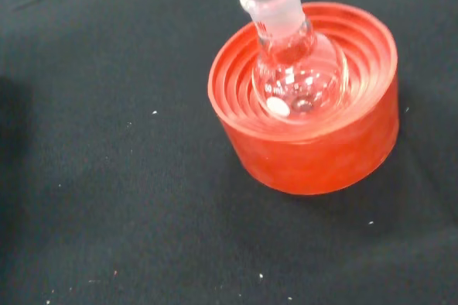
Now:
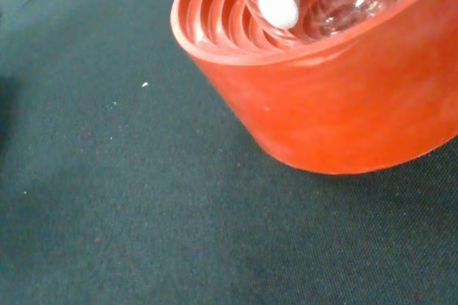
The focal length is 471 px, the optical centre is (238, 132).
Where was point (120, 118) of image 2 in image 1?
[136, 136]
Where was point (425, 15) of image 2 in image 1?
[355, 127]
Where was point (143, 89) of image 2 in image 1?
[153, 116]
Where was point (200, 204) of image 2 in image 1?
[208, 205]
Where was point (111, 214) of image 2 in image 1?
[141, 207]
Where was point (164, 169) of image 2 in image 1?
[178, 179]
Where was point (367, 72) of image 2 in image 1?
[325, 149]
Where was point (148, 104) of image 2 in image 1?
[159, 129]
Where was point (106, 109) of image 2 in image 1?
[122, 127]
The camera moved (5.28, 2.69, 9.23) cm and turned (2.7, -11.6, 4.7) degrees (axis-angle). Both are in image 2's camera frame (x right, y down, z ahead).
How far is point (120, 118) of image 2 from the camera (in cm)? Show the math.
In image 1: (136, 136)
Lens distortion: small
Without the rotation = (136, 136) rotated by (-2.7, 11.6, -4.7) degrees = (234, 162)
Parallax in x = 234 − 120 = 114 px
Pixels from centre = 234 − 238 = -4 px
Depth = (focal length × move right − pixels from centre × move ahead) / parallax = (471 × 5.28 − (-4) × 9.23) / 114 = (2486.88 − (-36.92)) / 114 = 2523.8 / 114 = 22.1 cm
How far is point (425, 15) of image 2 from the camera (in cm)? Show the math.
In image 1: (355, 127)
Lens distortion: small
Without the rotation = (355, 127) rotated by (-2.7, 11.6, -4.7) degrees = (463, 135)
Parallax in y = 135 − 15 = 120 px
Pixels from centre = 135 − 132 = 3 px
Depth = (focal length × move down − pixels from centre × move ahead) / parallax = (471 × 2.69 − 3 × 9.23) / 120 = (1266.99 − 27.69) / 120 = 1239.3 / 120 = 10.3 cm
